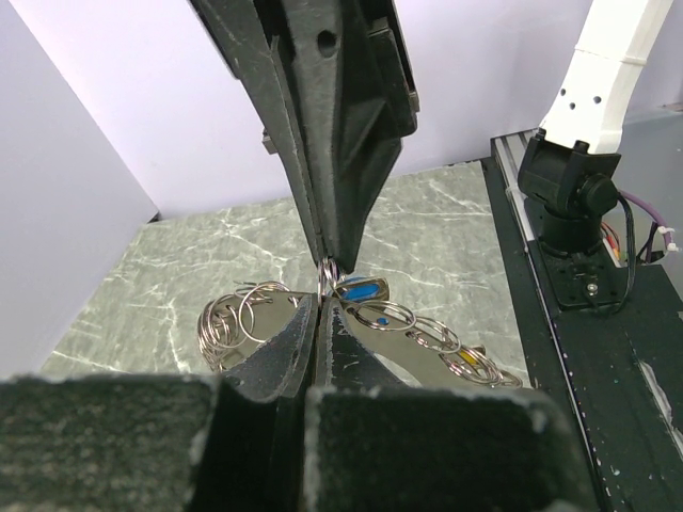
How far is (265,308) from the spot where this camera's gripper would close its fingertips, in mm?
27

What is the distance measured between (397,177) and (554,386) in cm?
44.6

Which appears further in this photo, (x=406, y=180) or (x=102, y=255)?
(x=102, y=255)

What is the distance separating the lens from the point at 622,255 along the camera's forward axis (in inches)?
19.28

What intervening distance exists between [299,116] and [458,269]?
0.44 m

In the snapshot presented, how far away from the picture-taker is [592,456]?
35.2cm

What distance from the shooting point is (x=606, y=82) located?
0.37 m

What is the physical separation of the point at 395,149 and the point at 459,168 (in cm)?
56.0

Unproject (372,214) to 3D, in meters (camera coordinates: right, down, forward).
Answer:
(0.054, -0.072, 0.686)

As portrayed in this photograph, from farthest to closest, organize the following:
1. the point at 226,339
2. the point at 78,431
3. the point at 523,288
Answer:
the point at 523,288 > the point at 226,339 > the point at 78,431

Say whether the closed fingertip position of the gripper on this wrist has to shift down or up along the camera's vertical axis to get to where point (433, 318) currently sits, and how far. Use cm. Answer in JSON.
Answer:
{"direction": "down", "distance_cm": 5.4}

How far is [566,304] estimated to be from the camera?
1.476 ft

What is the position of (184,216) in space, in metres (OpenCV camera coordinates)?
(-0.353, -0.097, 0.942)

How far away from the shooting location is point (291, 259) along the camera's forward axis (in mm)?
665

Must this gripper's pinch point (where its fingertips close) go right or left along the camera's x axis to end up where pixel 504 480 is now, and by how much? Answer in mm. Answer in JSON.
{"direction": "right", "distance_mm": 18}

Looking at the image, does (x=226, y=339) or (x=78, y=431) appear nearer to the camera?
(x=78, y=431)

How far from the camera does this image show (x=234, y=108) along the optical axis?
752 millimetres

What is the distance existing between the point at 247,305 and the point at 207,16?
10.6 cm

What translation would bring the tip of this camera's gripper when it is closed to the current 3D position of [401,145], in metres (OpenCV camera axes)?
(0.035, -0.070, 0.045)

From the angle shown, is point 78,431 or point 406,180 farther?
point 406,180

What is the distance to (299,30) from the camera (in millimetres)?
142

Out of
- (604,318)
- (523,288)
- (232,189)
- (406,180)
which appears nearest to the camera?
(604,318)

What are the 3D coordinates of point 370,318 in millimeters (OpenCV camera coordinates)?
(11, 21, 149)

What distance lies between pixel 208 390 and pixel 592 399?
44.1cm

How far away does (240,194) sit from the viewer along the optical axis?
2.903 feet

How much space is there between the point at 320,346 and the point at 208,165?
814mm

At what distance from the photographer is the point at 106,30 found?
68.1 centimetres
